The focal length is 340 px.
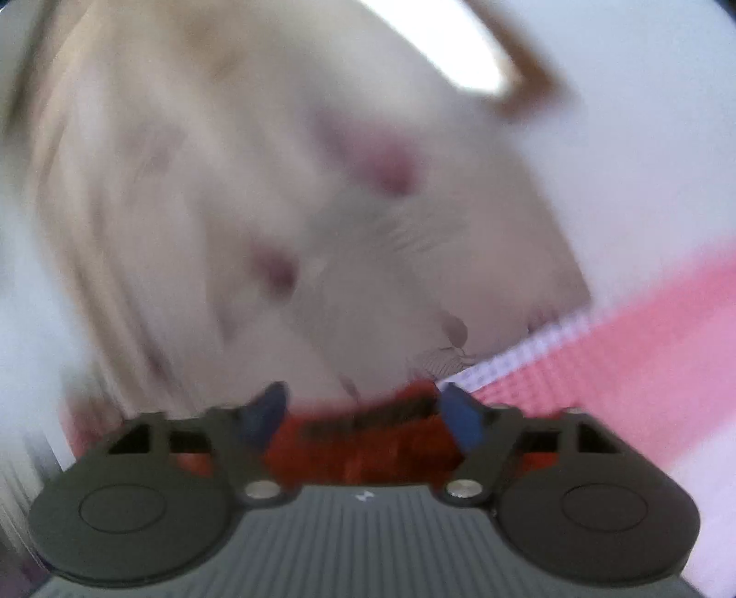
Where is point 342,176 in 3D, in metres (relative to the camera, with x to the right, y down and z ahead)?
(-0.040, -0.190, 0.459)

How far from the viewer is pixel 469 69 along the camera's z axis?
0.345 metres

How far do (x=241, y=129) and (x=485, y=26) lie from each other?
0.416m

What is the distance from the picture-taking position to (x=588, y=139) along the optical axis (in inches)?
12.97

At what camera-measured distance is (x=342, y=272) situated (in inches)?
20.80

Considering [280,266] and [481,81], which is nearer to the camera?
[481,81]

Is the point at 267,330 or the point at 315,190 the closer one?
the point at 315,190

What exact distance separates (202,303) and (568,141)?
2.435 feet

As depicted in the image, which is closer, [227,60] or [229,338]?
[227,60]

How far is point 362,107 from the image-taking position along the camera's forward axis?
1.312ft

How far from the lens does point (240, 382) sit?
746 mm

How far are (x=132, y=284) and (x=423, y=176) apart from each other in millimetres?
822

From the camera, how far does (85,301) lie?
3.217 ft

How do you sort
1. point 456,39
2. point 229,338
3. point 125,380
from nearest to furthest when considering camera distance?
1. point 456,39
2. point 229,338
3. point 125,380

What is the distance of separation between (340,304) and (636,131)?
1.676 feet

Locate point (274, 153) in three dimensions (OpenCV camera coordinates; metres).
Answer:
(-0.153, -0.249, 0.489)

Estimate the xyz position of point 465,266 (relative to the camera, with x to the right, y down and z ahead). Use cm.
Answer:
(12.3, -6.0, 43.9)

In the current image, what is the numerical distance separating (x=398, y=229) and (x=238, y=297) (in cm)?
36.6

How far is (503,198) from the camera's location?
0.387 meters

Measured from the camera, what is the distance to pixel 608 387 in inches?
13.68

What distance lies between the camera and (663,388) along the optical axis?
280mm

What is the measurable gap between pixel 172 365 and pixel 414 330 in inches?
26.98

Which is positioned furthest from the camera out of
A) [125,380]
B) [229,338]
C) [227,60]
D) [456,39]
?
[125,380]
